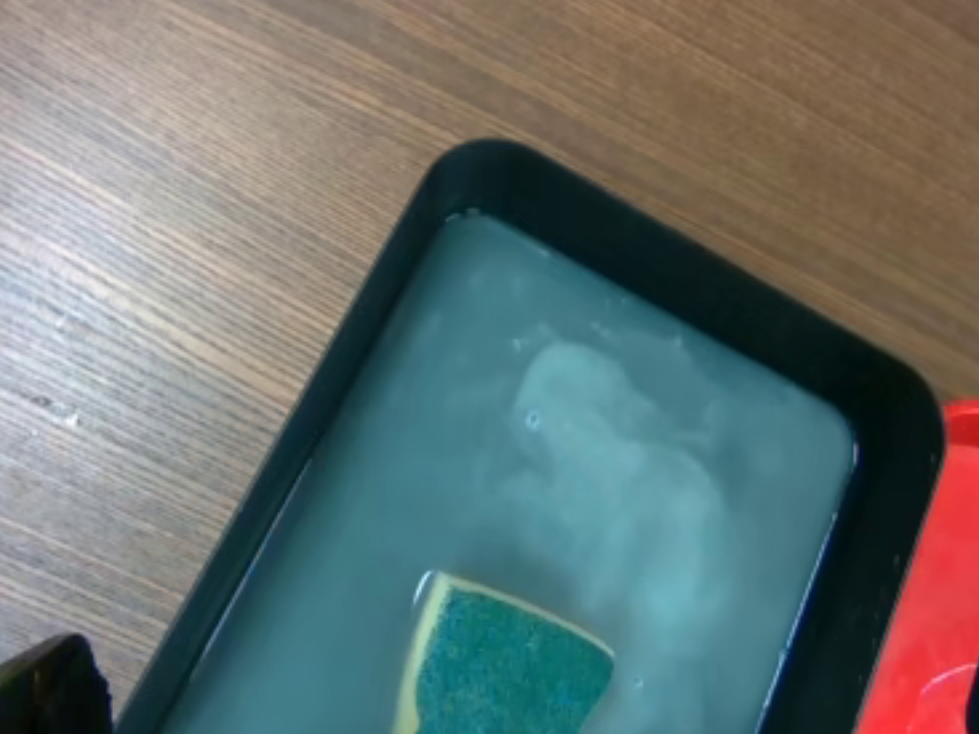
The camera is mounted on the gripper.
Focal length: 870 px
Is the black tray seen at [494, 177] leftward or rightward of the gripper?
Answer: left
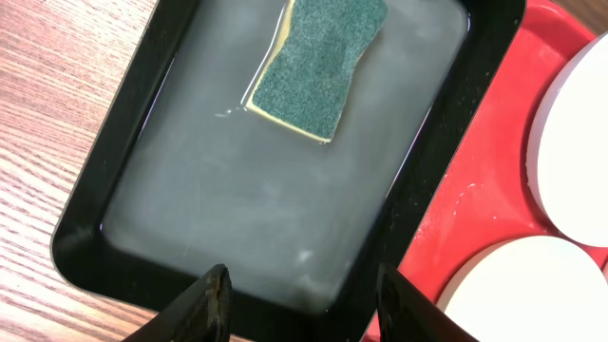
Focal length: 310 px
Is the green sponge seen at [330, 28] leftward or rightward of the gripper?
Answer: right
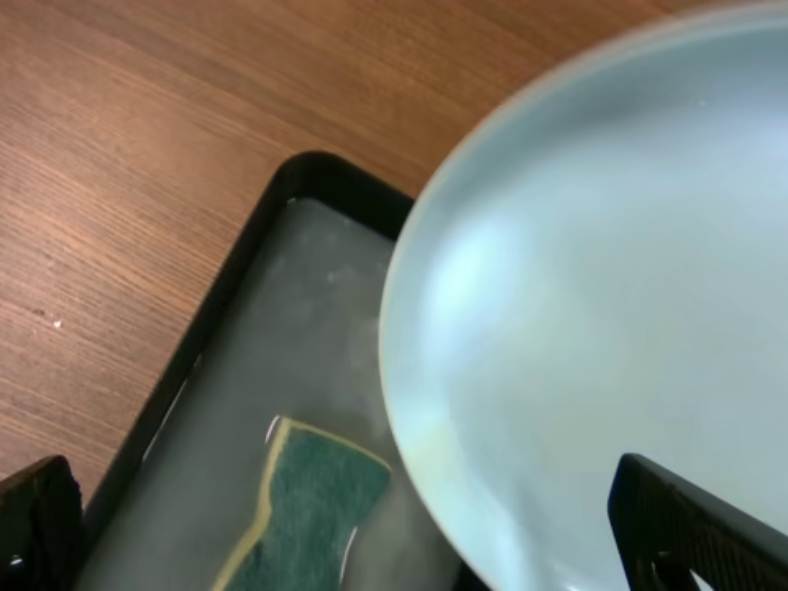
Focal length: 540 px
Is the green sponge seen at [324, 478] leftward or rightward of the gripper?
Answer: left
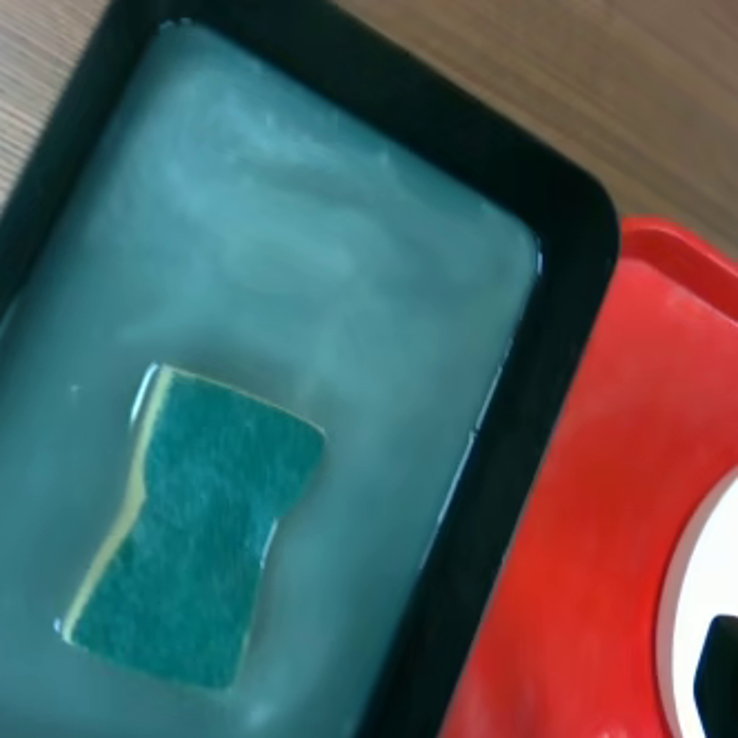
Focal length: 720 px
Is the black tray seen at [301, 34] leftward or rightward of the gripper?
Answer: left
